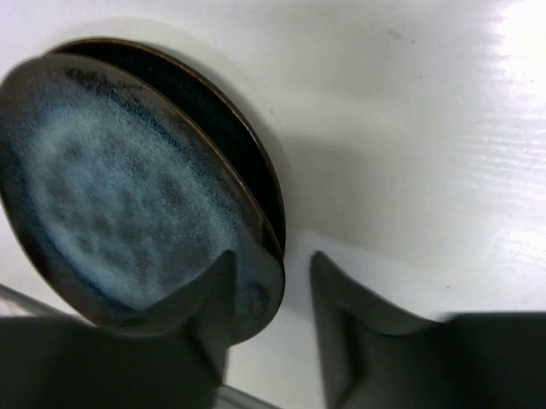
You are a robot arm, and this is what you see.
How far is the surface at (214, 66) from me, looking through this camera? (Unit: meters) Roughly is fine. about 0.15 meters
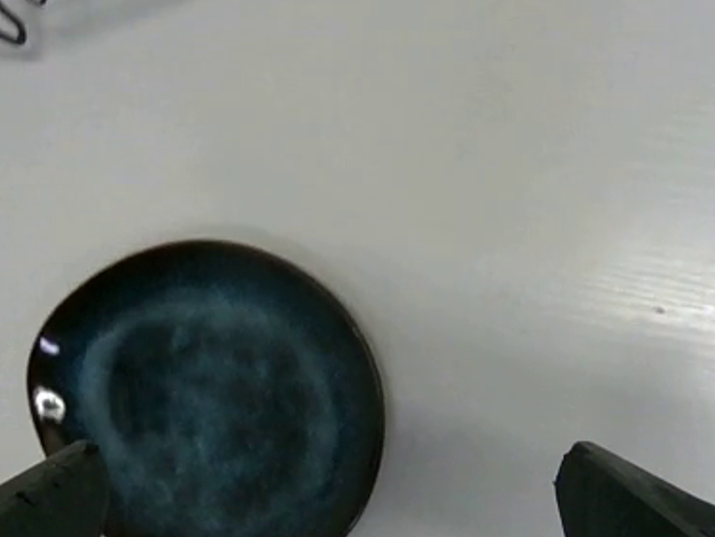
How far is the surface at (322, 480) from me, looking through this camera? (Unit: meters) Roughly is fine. about 0.34 meters
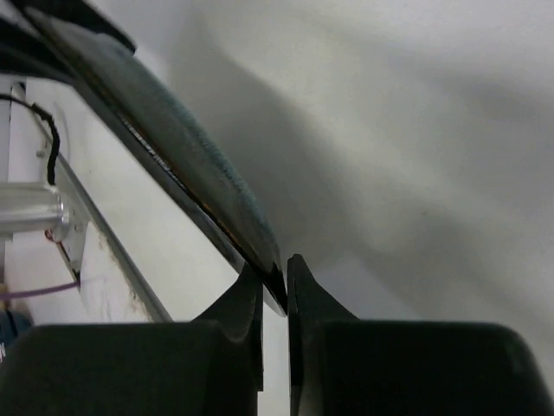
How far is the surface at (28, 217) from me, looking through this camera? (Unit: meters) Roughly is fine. about 0.42 meters
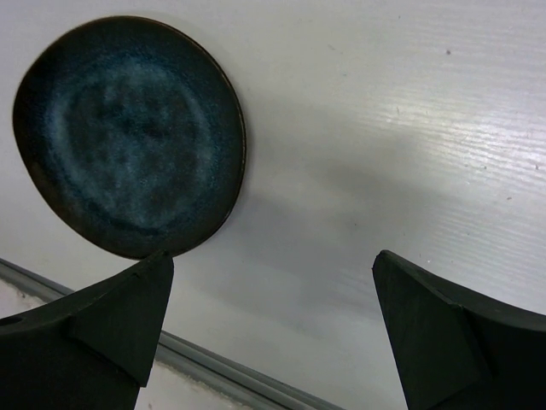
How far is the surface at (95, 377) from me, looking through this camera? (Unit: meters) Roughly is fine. about 0.08 meters
